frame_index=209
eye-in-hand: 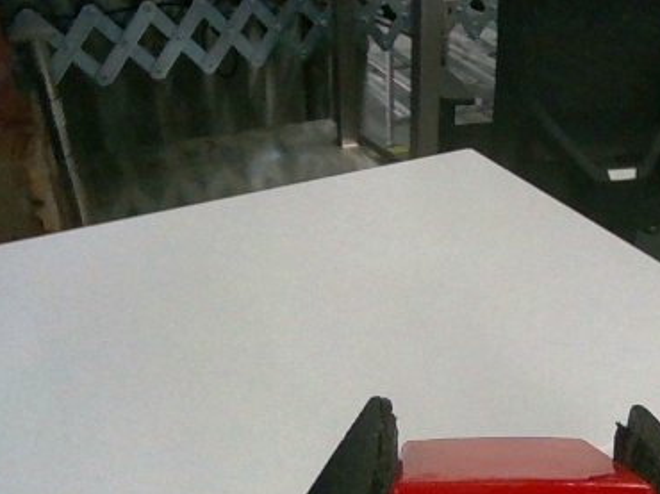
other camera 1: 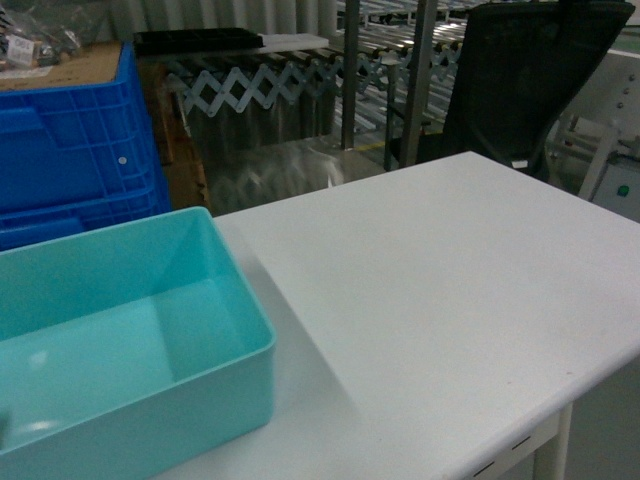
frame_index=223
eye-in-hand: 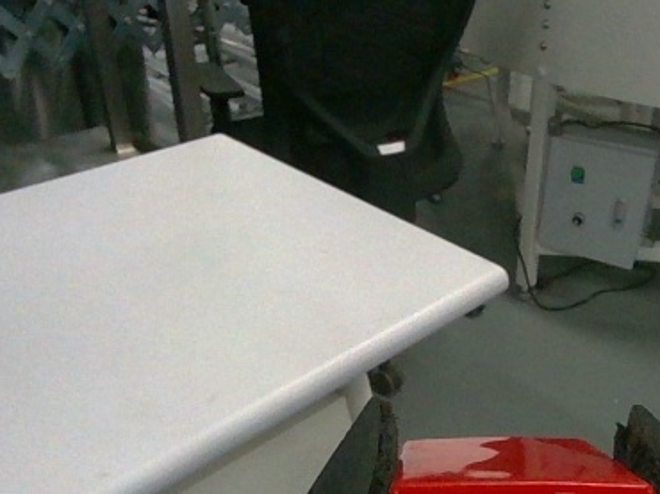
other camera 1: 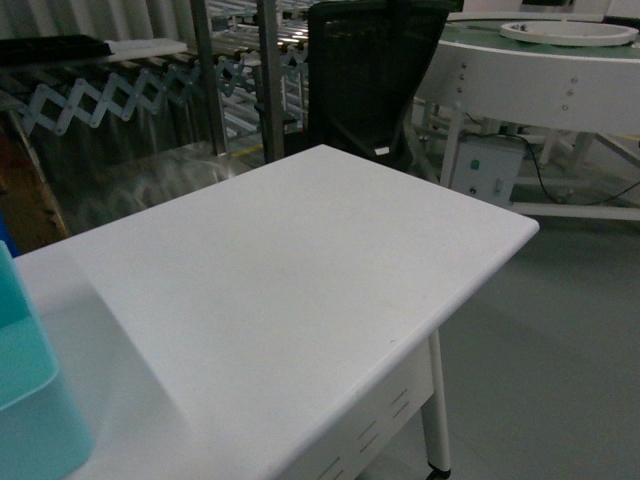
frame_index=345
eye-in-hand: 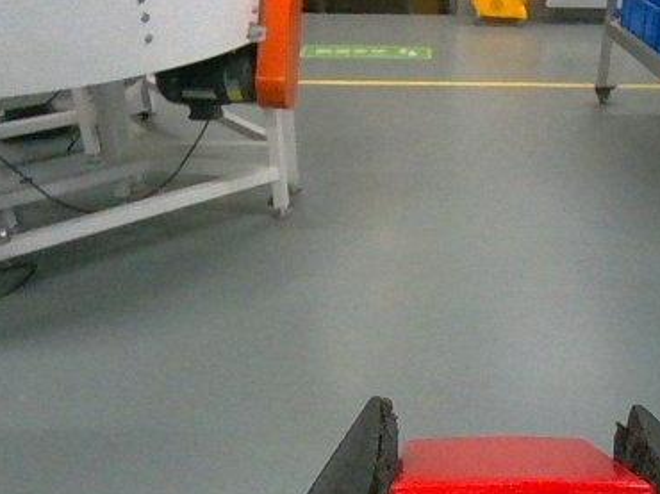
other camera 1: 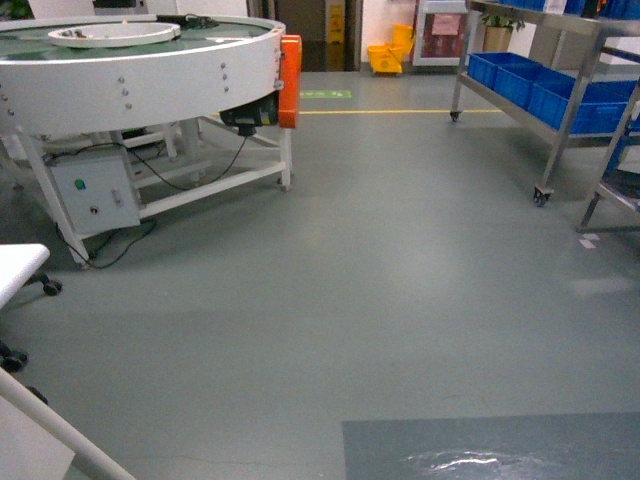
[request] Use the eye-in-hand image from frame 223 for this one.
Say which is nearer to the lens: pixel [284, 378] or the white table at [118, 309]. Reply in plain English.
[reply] pixel [284, 378]
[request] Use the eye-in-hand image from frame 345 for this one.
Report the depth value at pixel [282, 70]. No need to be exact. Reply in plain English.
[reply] Looks like 81 inches.
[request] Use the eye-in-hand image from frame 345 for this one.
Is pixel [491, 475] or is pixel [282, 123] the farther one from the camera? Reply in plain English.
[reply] My answer is pixel [282, 123].
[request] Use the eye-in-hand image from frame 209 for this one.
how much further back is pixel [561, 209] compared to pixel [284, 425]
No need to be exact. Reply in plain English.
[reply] Looks like 10 inches.
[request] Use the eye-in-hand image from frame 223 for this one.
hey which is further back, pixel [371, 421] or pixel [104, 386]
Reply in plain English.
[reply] Pixel [104, 386], I'd say.
